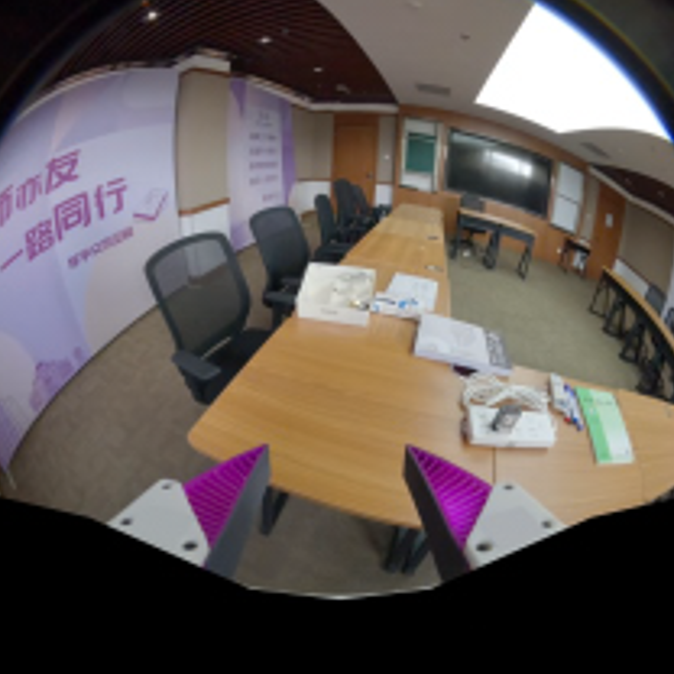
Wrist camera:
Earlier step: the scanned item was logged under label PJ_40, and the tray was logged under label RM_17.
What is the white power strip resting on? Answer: on the wooden table
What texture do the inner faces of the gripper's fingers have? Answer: They have purple ridges running across them.
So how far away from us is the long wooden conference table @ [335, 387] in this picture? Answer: 0.63 m
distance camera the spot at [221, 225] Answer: 2.79 m
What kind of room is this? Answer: It looks like a meeting room or classroom with long tables and office chairs.
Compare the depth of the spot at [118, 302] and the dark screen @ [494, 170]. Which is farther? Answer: the dark screen @ [494, 170]
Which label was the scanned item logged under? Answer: The scanned item was logged under label PJ_40.
